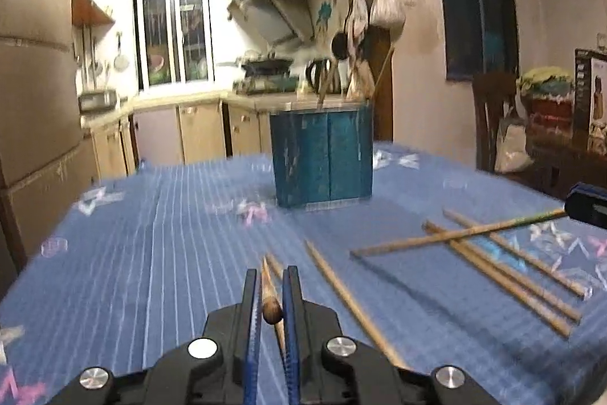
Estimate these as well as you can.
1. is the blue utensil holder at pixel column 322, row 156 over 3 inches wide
Yep.
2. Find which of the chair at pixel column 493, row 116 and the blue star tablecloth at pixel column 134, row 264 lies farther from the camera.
The chair.
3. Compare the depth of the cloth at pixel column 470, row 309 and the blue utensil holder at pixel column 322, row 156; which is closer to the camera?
The cloth.
